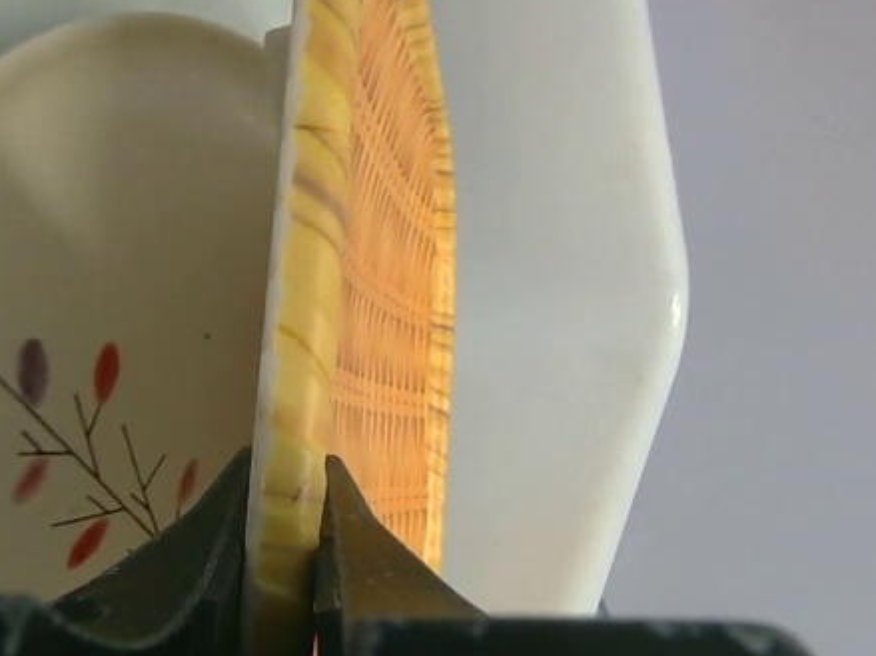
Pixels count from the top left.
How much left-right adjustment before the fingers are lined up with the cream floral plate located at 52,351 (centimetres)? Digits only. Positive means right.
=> -6.0
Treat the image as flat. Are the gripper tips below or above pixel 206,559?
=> above
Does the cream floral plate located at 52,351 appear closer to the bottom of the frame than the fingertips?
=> no
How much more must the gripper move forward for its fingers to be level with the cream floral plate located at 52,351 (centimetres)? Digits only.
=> 4.1
